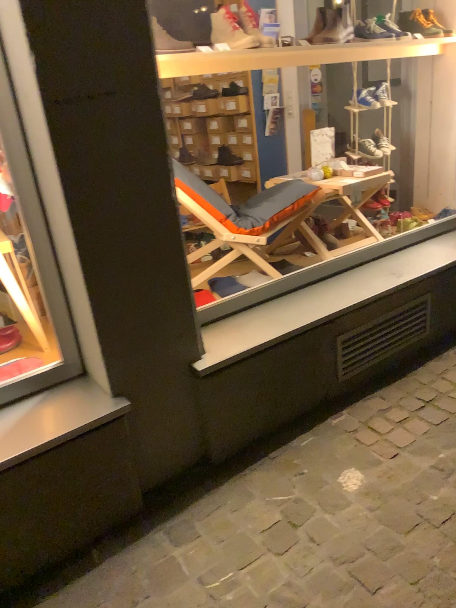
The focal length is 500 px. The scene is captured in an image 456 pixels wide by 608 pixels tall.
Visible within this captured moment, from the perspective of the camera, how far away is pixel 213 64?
214 cm

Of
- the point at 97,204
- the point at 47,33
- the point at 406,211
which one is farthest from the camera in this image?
the point at 406,211

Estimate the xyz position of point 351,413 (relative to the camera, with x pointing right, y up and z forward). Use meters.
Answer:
(0.52, -0.48, 2.10)

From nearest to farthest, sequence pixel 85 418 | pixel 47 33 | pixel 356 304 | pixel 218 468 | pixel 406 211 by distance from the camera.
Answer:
pixel 47 33
pixel 85 418
pixel 218 468
pixel 356 304
pixel 406 211

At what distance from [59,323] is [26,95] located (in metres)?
0.72

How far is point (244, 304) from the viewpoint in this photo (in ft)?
6.93

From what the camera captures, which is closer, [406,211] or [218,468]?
[218,468]

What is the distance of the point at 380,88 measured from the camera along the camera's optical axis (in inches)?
119

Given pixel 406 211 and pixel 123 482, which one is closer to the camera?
pixel 123 482

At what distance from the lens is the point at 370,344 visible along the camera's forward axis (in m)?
2.29

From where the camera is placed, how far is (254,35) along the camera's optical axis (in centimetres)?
221

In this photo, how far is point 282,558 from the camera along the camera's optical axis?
1515mm

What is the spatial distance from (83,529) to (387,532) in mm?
968

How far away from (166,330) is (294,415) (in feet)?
2.40

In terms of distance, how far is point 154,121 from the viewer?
148cm

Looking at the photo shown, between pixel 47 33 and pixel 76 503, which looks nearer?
pixel 47 33

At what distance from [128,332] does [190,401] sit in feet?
1.28

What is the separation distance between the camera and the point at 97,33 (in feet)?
4.34

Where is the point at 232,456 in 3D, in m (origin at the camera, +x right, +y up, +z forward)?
(0.02, -0.61, 1.93)

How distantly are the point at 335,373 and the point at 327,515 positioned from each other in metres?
0.68

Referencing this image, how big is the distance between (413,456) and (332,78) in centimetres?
273

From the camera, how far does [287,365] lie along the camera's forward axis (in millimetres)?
2002

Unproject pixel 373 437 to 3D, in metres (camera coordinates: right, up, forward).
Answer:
(0.57, -0.54, 1.95)
